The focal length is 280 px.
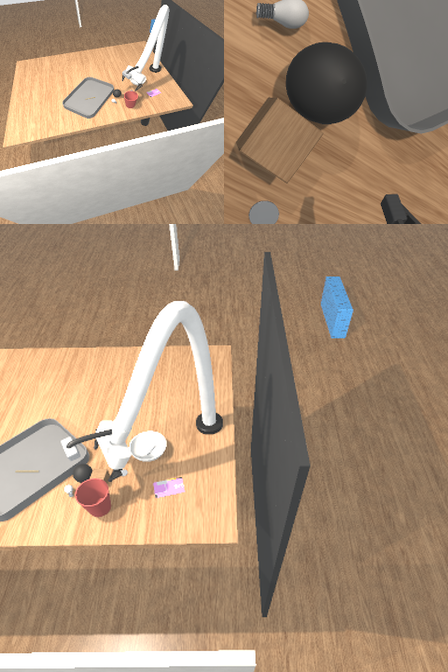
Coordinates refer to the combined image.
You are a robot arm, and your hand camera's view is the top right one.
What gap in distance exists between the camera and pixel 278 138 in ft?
0.565

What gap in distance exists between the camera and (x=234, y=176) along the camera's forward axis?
197 millimetres

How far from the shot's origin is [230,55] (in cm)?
19.1

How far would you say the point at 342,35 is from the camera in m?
0.227

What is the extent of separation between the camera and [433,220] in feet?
0.944

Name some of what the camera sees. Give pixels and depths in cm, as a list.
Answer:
- coin (263, 214): 20.6 cm
- tray (421, 8): 25.8 cm
- ball (326, 83): 16.4 cm
- block (278, 139): 17.2 cm
- bulb (285, 12): 18.5 cm

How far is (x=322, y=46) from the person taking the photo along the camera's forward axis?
174 millimetres

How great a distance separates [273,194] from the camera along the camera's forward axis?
0.211 meters

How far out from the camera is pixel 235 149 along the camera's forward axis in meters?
0.196
